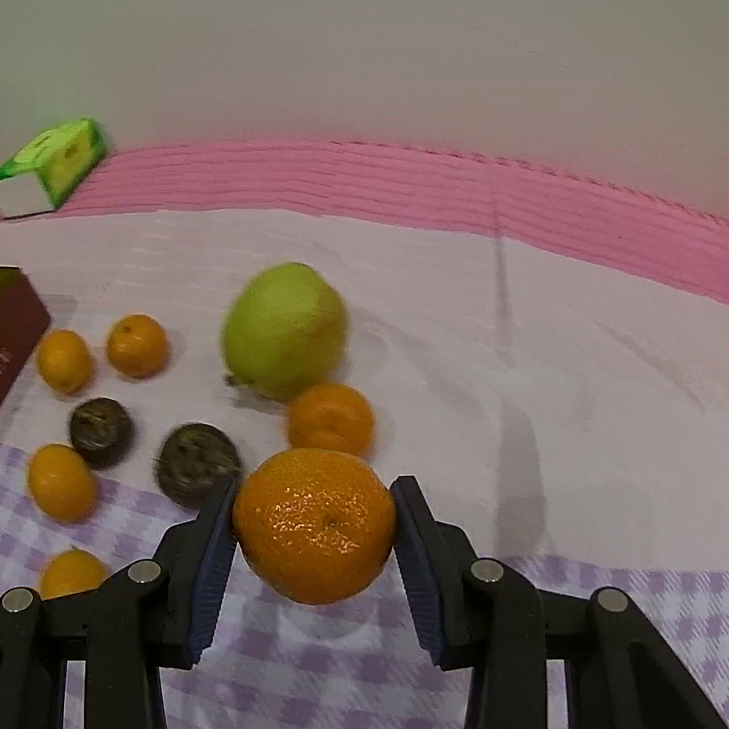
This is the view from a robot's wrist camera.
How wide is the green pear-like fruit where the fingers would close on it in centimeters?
5.9 cm
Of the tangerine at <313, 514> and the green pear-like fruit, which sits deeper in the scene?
the green pear-like fruit
